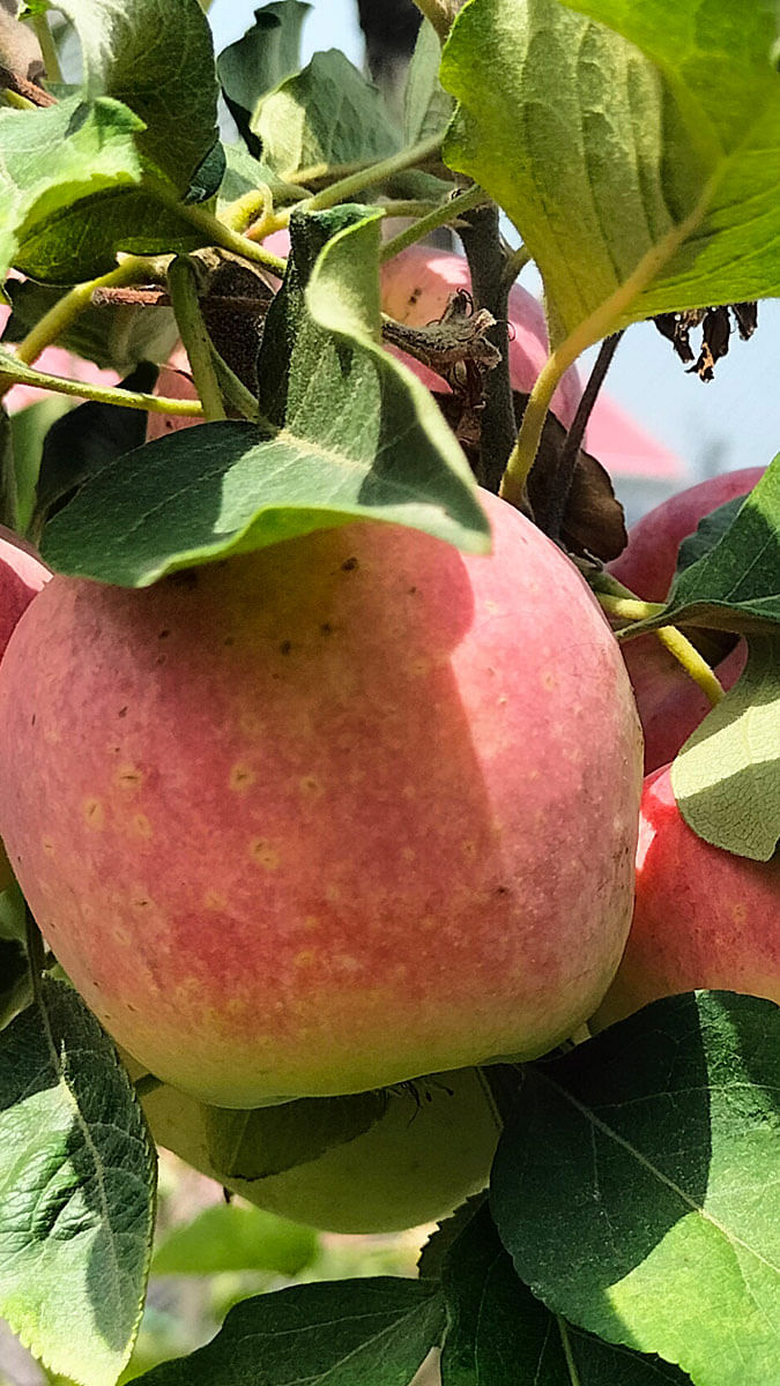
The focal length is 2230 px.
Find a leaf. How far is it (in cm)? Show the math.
Location: (297, 448)
Opposite edges: (73, 573), (398, 365)
Span in the image = sqrt((398 - 73)^2 + (573 - 365)^2) = 386 px
Actual span ≈ 4.3 cm
Depth = focal length * actual span / span in the image = 2230 * 4.3 / 386 = 24.8 cm
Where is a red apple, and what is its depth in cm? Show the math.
Location: (357, 1169)
Opposite edges: (154, 1138), (492, 1155)
Span in the image = sqrt((492 - 154)^2 + (1155 - 1138)^2) = 338 px
Actual span ≈ 5.3 cm
Depth = focal length * actual span / span in the image = 2230 * 5.3 / 338 = 35.0 cm
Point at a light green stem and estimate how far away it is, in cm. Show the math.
Location: (364, 179)
Opposite edges: (270, 228), (440, 141)
Span in the image = sqrt((440 - 270)^2 + (228 - 141)^2) = 191 px
Actual span ≈ 2.8 cm
Depth = focal length * actual span / span in the image = 2230 * 2.8 / 191 = 32.7 cm
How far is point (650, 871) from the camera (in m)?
0.31
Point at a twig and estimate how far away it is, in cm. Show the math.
Location: (497, 305)
Opposite edges: (483, 208), (522, 507)
Span in the image = sqrt((522 - 483)^2 + (507 - 208)^2) = 302 px
Actual span ≈ 4.6 cm
Depth = focal length * actual span / span in the image = 2230 * 4.6 / 302 = 34.0 cm
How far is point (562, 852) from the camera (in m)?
0.27
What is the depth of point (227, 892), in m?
0.26
